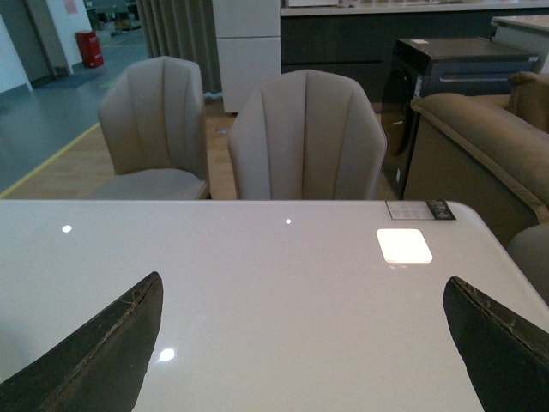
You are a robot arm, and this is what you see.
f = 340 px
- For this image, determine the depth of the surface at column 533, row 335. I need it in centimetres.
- 7.4 centimetres
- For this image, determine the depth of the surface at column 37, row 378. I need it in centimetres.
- 6.1 centimetres
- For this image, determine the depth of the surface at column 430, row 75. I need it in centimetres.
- 173.9 centimetres
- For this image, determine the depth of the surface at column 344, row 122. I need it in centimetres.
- 103.8 centimetres
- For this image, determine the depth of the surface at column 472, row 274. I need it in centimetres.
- 60.3 centimetres
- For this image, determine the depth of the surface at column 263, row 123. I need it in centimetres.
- 104.5 centimetres
